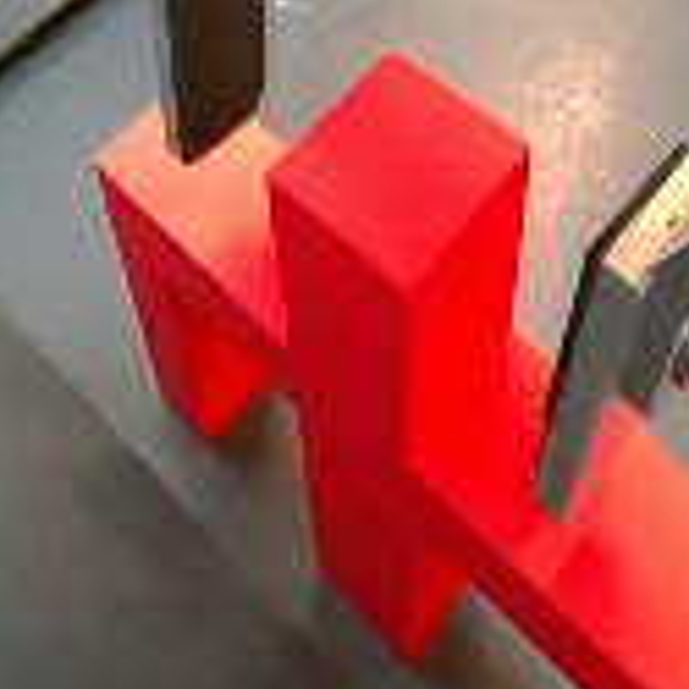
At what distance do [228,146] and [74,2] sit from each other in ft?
0.582

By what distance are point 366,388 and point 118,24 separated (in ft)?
0.738

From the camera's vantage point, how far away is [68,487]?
7.59 inches

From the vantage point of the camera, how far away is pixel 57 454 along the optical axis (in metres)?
0.203

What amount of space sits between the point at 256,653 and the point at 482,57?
192 mm

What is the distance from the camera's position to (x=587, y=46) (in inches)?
12.19

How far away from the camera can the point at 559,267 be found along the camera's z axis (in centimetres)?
26.1

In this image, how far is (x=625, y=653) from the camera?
0.432 ft

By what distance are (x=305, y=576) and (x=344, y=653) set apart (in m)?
0.019

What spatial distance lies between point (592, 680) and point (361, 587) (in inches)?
2.77

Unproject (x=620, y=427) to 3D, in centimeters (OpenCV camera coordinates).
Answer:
(4.2, 1.0, 13.2)

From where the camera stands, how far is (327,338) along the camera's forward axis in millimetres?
151

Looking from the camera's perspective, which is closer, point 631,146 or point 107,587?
point 107,587

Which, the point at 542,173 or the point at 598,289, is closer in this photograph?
the point at 598,289

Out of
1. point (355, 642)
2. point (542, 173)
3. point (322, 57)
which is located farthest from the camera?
point (322, 57)

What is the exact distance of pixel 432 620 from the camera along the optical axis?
0.200 m

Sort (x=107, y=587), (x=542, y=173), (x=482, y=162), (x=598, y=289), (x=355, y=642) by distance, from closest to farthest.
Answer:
1. (x=598, y=289)
2. (x=482, y=162)
3. (x=107, y=587)
4. (x=355, y=642)
5. (x=542, y=173)

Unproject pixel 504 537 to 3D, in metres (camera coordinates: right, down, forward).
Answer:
(0.027, 0.024, 0.143)

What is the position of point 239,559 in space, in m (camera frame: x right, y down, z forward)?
(-0.027, 0.042, 0.219)

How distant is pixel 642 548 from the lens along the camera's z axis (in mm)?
141

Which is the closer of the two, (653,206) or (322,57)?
(653,206)

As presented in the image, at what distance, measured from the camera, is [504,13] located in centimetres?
32.2

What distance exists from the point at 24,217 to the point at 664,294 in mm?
229
